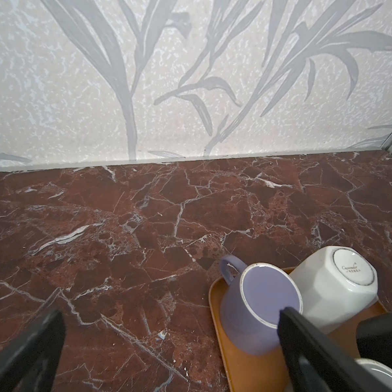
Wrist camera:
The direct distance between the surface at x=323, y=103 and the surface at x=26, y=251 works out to 75.2 cm.
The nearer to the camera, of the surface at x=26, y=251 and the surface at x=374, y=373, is the surface at x=374, y=373.
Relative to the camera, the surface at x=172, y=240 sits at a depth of 40.6 cm.
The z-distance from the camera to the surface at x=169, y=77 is 46.7 cm.
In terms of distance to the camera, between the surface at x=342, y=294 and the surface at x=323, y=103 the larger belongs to the surface at x=323, y=103.
